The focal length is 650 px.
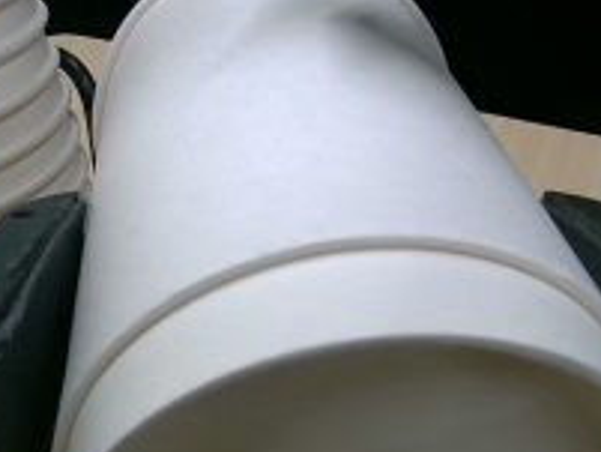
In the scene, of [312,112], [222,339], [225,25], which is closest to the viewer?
[222,339]

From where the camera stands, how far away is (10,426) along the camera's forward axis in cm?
7.0

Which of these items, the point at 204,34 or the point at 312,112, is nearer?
the point at 312,112

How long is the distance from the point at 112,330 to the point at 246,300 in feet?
0.049

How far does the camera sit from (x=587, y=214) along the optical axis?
8.9cm

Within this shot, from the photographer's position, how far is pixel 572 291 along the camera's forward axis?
6.3 centimetres

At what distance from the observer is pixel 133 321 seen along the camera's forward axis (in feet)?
0.197

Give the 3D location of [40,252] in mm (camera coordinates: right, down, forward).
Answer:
(-33, 3, 82)

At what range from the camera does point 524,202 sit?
7.5 centimetres

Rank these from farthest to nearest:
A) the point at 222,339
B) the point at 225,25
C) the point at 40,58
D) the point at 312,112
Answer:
the point at 40,58, the point at 225,25, the point at 312,112, the point at 222,339

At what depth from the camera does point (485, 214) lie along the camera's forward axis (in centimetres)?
6.6

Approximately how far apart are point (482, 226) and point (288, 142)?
2.2cm

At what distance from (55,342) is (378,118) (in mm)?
49

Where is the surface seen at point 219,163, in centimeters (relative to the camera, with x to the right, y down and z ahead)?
(-0.9, -0.7, 7.1)

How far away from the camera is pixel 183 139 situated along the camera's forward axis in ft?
0.257

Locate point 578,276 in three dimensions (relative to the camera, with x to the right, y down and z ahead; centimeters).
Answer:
(2.7, 0.5, 6.4)

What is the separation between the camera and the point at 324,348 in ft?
0.171

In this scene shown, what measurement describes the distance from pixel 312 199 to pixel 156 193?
0.78 inches

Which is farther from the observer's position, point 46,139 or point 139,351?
point 46,139

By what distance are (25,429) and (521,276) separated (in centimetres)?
5.6

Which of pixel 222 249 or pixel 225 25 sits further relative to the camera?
pixel 225 25

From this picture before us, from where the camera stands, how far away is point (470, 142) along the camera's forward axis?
8.0cm
